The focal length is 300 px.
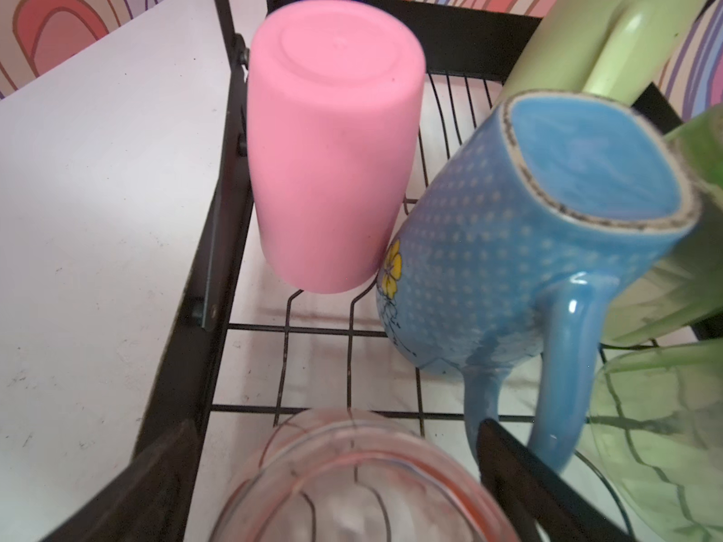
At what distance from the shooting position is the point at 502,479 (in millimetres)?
86

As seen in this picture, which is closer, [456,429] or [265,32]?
[265,32]

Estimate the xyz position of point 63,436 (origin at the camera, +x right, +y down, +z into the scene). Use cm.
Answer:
(-15.2, 7.9, 14.2)

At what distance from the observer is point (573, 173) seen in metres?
0.085

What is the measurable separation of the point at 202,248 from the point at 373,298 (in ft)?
0.315

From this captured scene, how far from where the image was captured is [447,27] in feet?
0.860

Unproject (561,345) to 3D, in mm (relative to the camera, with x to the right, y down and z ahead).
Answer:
(55, 19, 89)

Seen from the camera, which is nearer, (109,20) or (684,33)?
(684,33)

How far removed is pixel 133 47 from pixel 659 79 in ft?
1.731

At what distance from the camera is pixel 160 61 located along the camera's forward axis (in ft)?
0.922

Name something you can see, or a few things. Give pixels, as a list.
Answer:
- clear pink tumbler [359, 483]

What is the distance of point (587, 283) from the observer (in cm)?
8.5

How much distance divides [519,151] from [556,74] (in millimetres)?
168

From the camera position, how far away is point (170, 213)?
0.208 meters

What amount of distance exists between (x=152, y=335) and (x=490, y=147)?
193 mm

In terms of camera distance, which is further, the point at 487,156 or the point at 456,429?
the point at 456,429

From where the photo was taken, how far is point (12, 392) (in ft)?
0.479

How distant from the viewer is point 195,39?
30.5 centimetres
